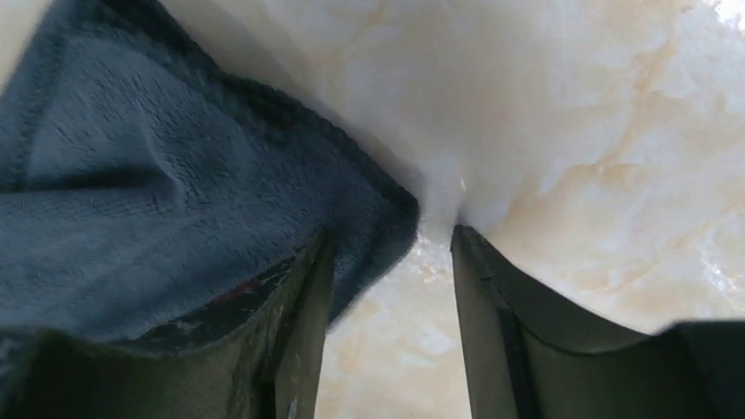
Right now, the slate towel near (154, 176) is 75 mm from the gripper tips.
